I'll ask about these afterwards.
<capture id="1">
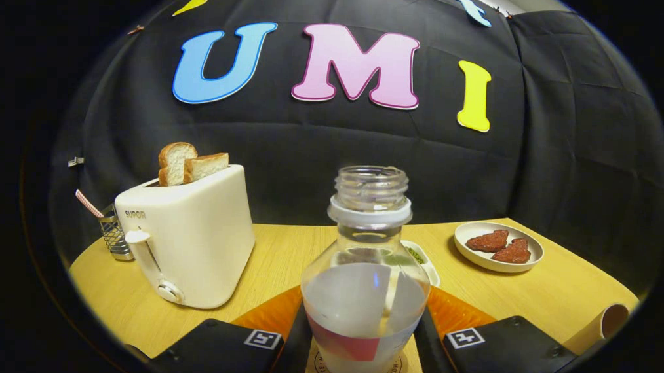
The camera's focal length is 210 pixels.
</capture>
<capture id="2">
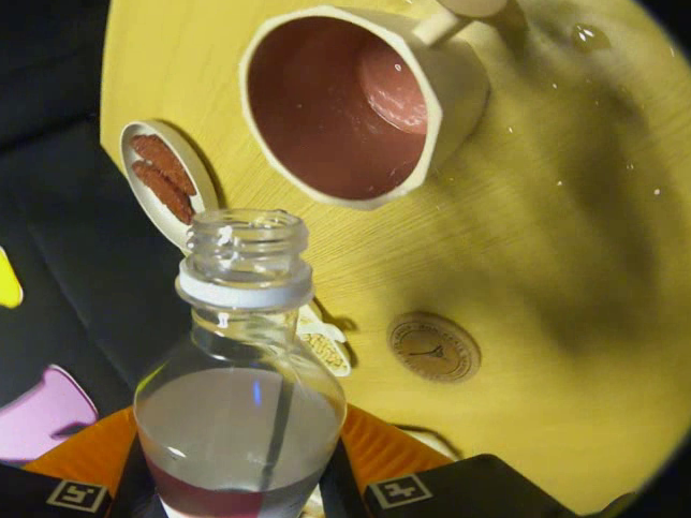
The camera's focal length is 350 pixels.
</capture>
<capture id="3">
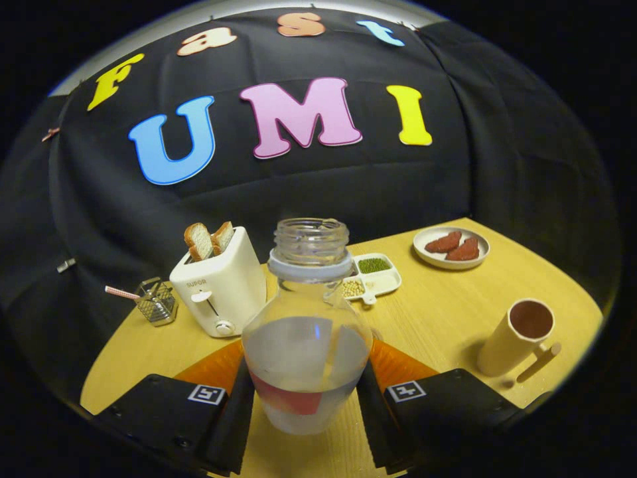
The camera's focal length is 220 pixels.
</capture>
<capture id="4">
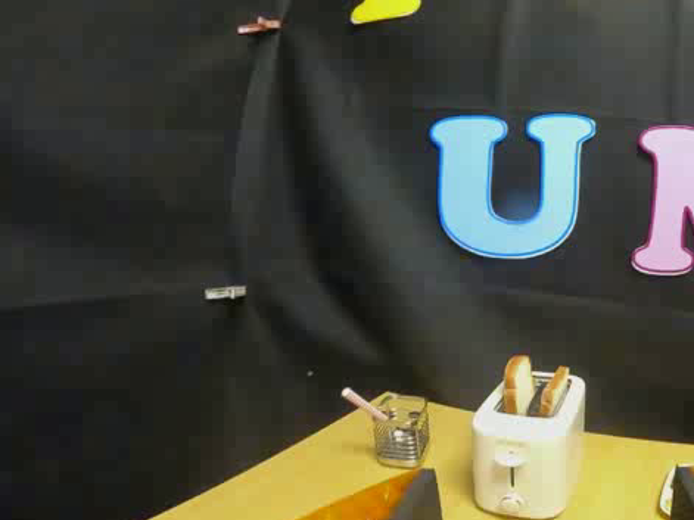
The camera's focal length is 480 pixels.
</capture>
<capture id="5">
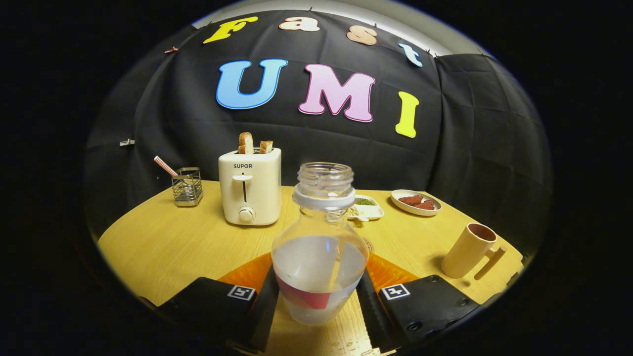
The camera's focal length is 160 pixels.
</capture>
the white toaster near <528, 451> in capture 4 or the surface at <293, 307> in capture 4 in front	the white toaster near <528, 451> in capture 4
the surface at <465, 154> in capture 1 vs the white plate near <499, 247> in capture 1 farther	the surface at <465, 154> in capture 1
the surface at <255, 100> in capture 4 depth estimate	112.7 centimetres
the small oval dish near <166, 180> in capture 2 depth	39.0 centimetres
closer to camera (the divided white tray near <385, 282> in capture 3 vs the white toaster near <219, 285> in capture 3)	the white toaster
